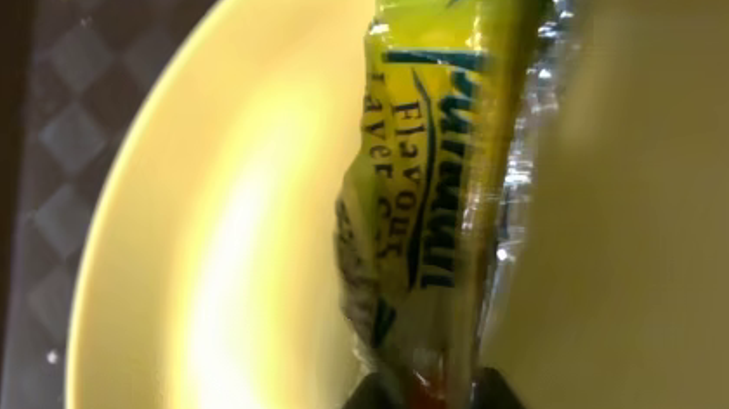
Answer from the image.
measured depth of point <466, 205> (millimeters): 86
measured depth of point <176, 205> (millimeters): 103
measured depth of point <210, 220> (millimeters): 103
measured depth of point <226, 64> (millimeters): 98
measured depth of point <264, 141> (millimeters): 100
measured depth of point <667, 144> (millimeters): 98
